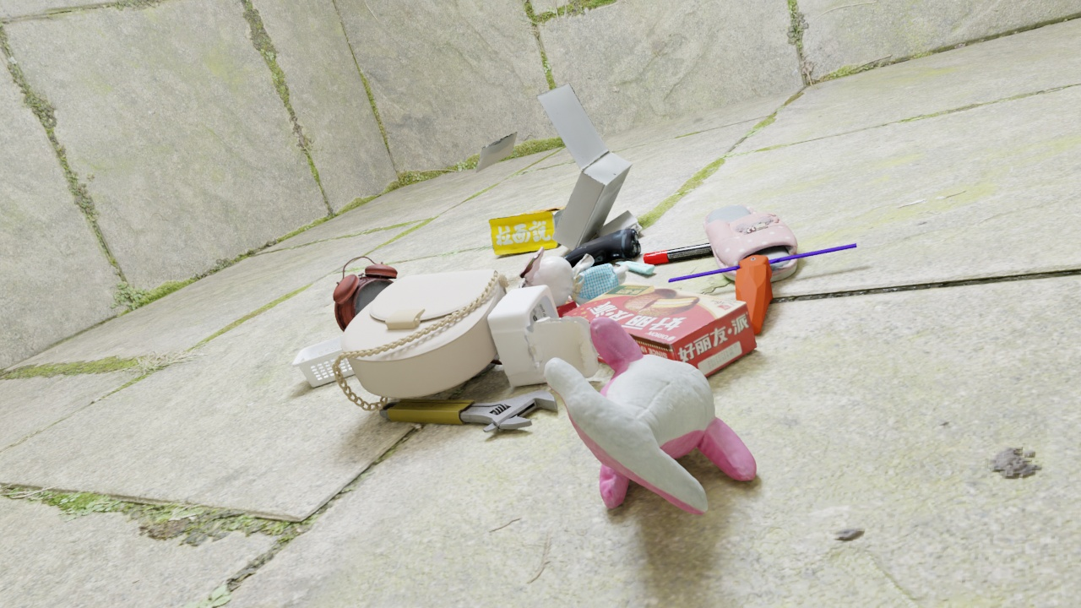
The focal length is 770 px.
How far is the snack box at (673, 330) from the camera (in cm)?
93.6
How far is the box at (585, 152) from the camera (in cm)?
150.6
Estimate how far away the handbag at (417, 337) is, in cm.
102.0
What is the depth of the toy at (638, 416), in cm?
65.5
